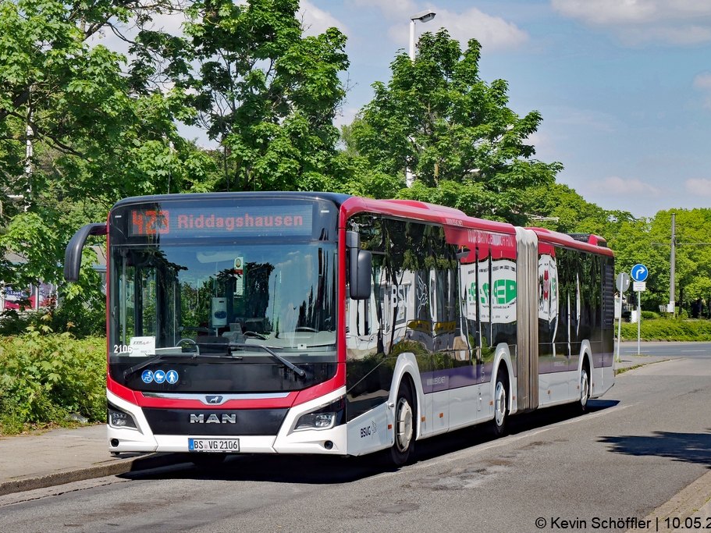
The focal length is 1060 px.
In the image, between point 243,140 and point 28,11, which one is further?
point 243,140

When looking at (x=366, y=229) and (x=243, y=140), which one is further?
(x=243, y=140)

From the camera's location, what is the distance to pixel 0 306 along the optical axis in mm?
27427

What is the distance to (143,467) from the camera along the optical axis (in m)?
11.6

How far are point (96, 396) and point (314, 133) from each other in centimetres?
1405

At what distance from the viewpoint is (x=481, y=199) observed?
3339 cm

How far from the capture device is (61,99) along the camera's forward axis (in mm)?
19532

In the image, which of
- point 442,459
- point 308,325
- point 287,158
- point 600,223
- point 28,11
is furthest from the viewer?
point 600,223

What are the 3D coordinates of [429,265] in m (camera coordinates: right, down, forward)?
(0.89, -0.01, 12.70)

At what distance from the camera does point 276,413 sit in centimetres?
1012

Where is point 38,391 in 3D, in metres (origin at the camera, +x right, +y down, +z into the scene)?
(-4.28, 1.69, 14.21)

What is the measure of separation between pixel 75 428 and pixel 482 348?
225 inches

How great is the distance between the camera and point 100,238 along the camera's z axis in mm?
21099

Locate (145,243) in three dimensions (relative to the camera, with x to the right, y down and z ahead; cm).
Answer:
(-215, -23, 1079)

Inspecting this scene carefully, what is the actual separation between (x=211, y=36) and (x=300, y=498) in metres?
19.3

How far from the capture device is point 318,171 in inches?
1061

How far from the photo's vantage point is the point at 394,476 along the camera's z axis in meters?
11.0

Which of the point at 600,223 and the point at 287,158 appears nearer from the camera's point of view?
the point at 287,158

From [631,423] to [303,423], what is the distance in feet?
28.4

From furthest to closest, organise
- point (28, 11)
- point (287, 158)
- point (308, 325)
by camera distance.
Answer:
point (287, 158)
point (28, 11)
point (308, 325)

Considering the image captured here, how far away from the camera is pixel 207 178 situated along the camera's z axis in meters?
25.0

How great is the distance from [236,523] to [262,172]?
59.6 feet

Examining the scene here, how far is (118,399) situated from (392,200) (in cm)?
406
